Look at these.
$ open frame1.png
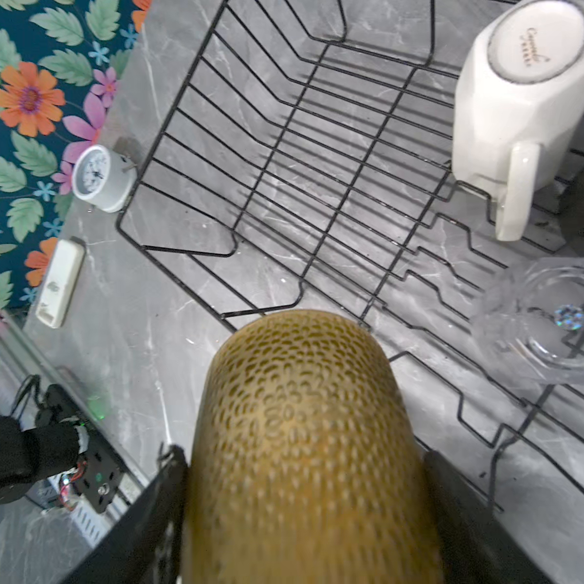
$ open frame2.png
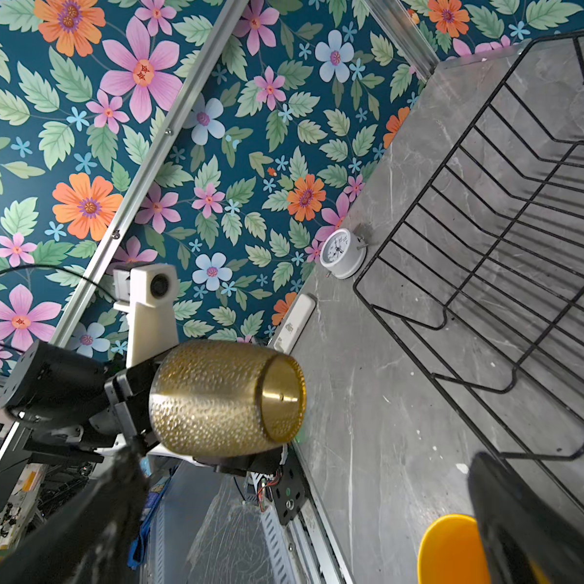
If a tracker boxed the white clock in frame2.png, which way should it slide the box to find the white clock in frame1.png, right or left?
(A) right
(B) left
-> (B)
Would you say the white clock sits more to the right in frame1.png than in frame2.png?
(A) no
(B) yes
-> (A)
